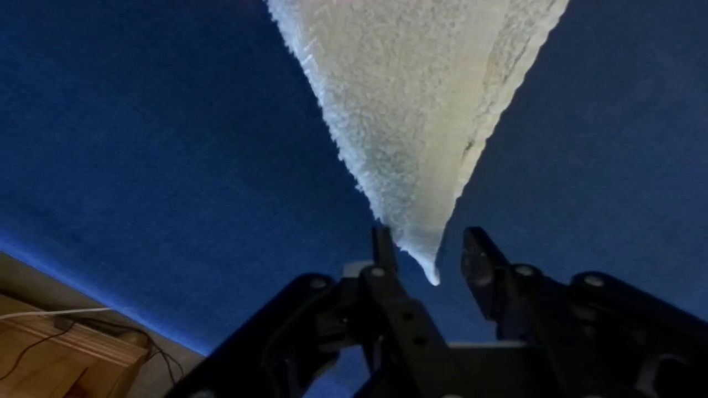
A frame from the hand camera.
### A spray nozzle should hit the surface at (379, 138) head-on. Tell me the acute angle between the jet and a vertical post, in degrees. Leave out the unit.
8

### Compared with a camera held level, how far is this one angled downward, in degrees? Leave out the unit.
70

